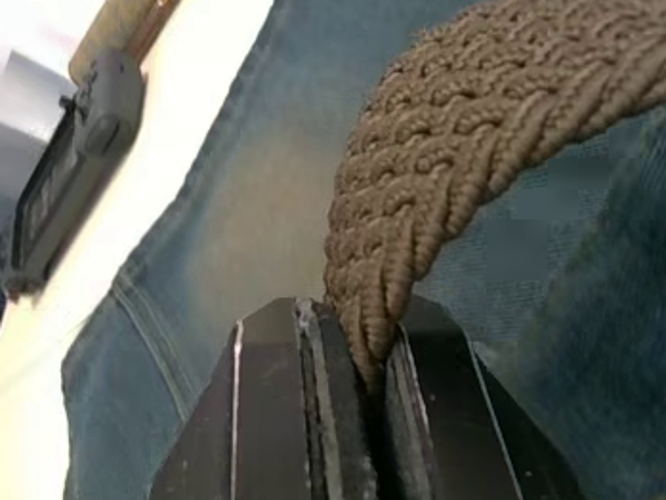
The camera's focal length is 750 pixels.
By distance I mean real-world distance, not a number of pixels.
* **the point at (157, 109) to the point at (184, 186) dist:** 182 mm
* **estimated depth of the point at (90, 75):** 560 mm
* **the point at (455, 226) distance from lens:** 73 mm
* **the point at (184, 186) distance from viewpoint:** 348 mm
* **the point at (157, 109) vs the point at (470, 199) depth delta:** 440 mm
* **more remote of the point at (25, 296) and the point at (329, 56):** the point at (25, 296)
